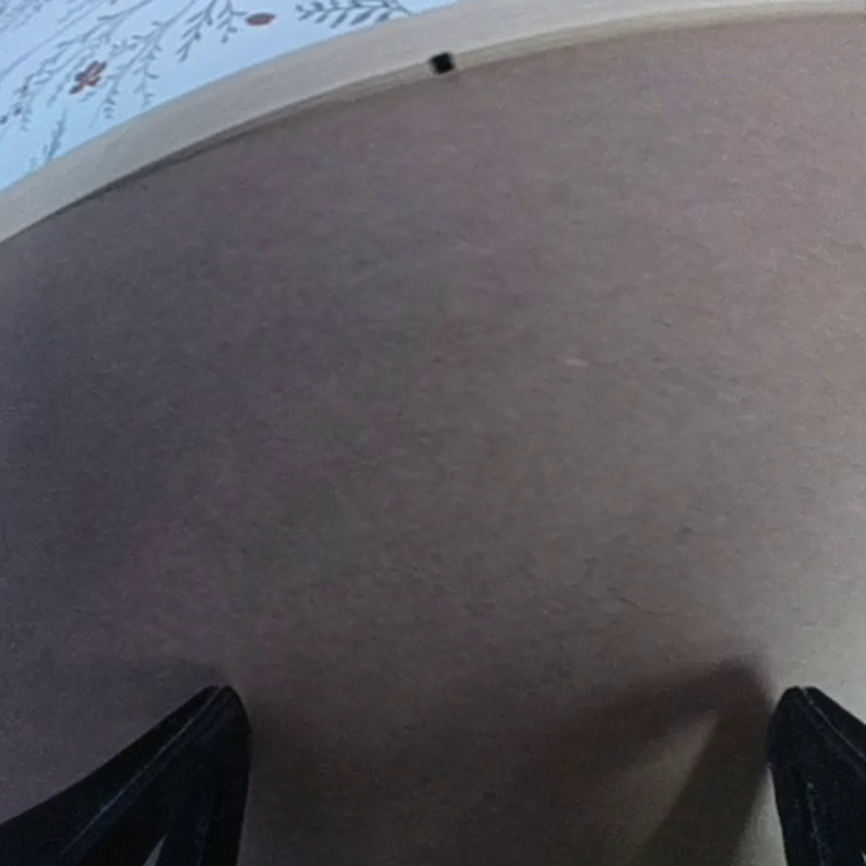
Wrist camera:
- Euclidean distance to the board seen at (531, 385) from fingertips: 6.9 centimeters
